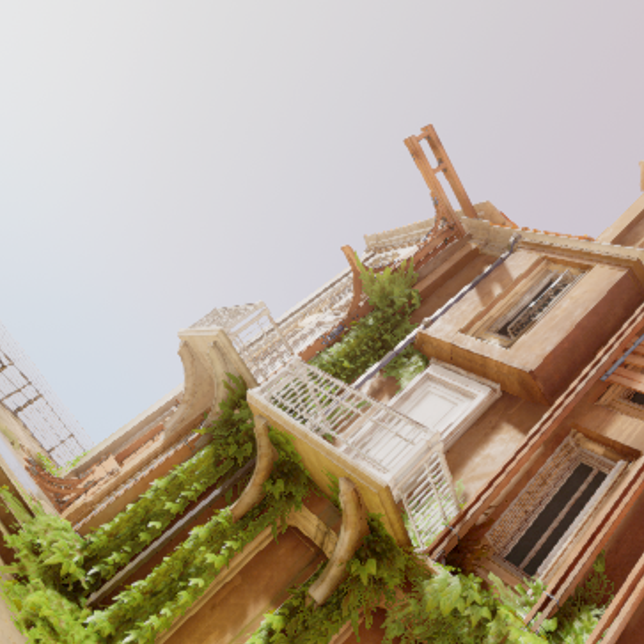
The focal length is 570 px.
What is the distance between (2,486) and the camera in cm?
1018

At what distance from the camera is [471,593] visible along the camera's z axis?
755 centimetres

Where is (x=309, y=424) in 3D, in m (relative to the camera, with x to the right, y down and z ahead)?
(-0.24, 2.08, 11.72)

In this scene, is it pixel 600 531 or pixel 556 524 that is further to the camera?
pixel 556 524

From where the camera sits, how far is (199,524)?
35.6ft

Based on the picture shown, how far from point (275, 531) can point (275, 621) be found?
1.84 m

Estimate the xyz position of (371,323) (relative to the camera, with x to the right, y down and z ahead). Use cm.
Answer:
(122, 2, 1370)

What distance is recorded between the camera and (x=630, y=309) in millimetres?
11708

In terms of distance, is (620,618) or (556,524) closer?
(620,618)

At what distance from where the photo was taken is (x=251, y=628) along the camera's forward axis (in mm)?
8863

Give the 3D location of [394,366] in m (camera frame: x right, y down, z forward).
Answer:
(1.63, 0.96, 12.67)

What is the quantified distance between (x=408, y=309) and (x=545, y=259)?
11.3ft

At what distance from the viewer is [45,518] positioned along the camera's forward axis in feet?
33.9

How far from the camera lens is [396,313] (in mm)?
13877

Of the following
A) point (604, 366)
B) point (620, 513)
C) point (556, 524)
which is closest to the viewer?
point (620, 513)

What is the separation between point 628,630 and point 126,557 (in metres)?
7.93

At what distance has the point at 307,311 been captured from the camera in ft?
60.7

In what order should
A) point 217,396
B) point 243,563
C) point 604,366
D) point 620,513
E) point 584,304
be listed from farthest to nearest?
1. point 217,396
2. point 584,304
3. point 604,366
4. point 243,563
5. point 620,513

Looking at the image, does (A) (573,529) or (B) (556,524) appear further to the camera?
(B) (556,524)

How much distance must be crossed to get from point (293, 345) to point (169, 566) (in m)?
7.16

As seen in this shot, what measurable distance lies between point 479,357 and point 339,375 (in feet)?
10.5

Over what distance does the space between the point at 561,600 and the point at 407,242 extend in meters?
13.1

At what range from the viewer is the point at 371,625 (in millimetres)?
8294
